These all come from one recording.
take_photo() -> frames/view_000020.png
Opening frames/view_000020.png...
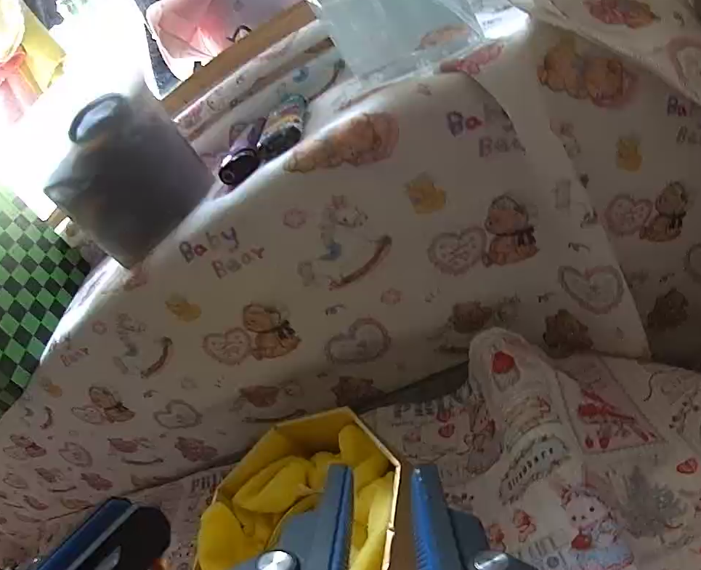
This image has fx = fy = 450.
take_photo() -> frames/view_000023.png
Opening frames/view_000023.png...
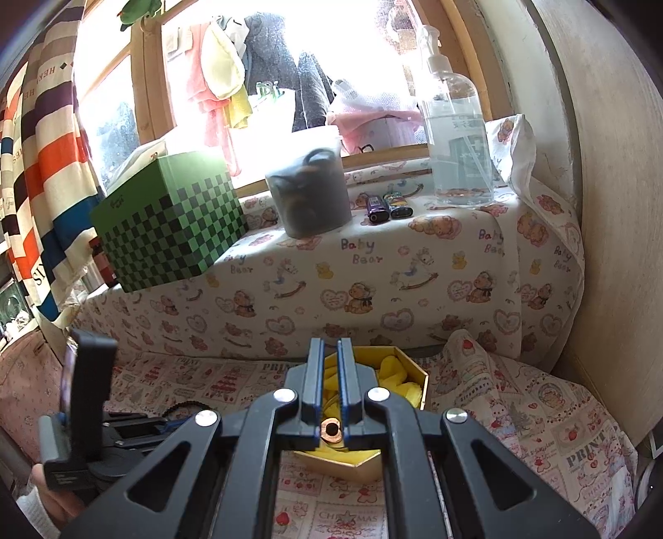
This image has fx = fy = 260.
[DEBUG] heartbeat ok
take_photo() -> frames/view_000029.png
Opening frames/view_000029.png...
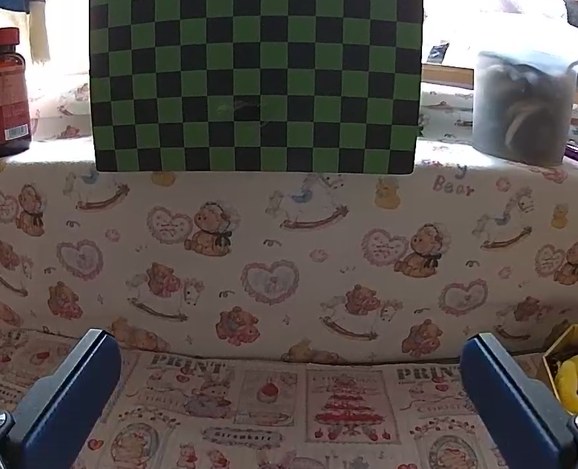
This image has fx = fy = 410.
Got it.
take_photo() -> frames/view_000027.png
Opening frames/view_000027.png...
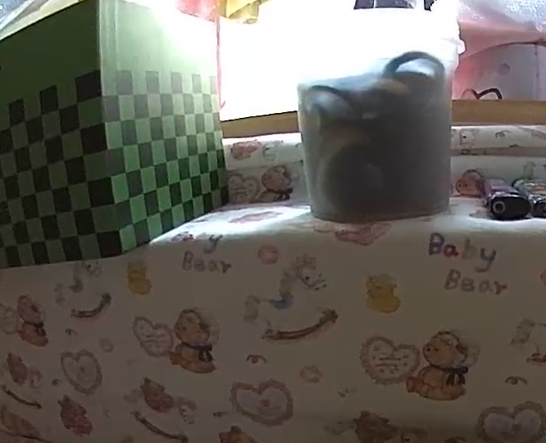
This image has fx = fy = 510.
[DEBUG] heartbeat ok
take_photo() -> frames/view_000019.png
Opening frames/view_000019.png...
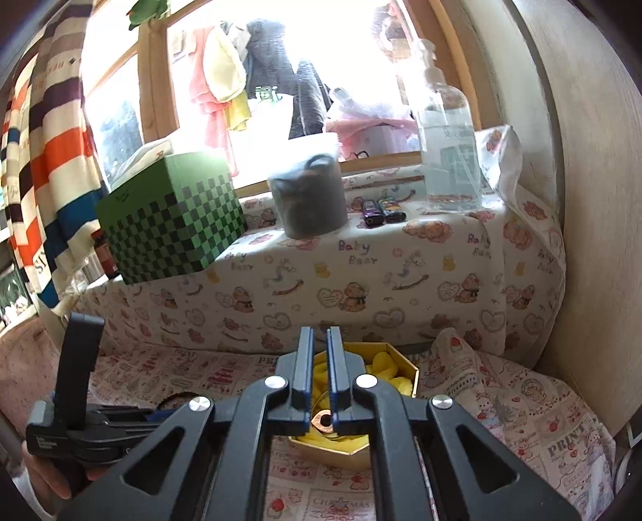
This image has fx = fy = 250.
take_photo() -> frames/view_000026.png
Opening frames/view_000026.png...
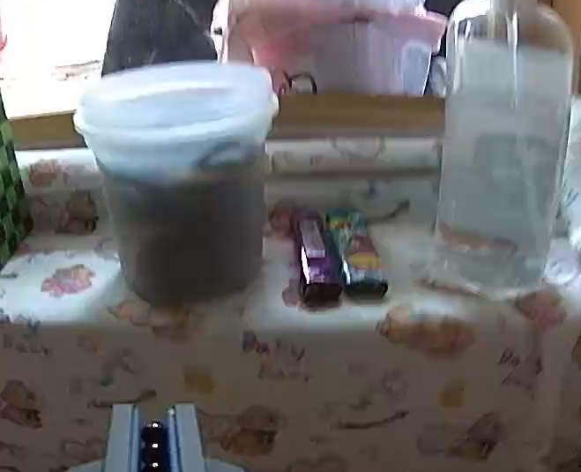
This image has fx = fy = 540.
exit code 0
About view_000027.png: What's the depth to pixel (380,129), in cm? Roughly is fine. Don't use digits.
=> twenty-three centimetres
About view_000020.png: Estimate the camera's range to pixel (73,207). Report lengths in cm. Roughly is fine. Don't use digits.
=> twenty-one centimetres
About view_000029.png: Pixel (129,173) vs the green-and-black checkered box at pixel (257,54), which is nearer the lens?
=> the green-and-black checkered box at pixel (257,54)
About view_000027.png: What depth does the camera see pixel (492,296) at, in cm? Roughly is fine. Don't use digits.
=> twenty-one centimetres
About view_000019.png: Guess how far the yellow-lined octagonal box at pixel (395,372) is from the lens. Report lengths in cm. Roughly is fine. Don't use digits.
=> twenty-one centimetres
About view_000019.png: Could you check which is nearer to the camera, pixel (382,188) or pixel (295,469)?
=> pixel (295,469)
